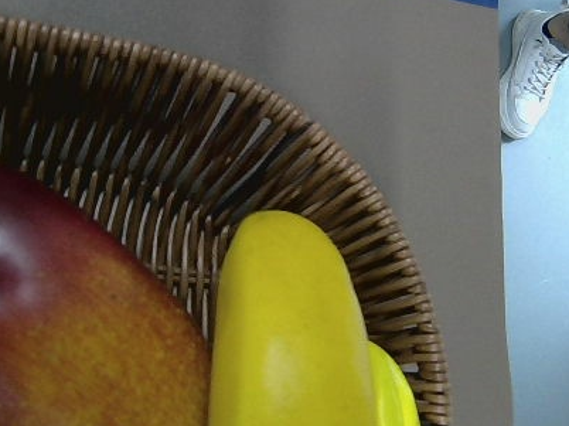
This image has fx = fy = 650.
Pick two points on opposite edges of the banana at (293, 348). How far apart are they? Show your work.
Actual span ≈ 3.7 cm
Opposite edges: (214, 348), (367, 348)
Span in pixels = 367 - 214 = 153 px
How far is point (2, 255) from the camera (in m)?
0.160
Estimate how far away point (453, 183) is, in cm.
28.5
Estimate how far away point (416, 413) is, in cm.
19.6
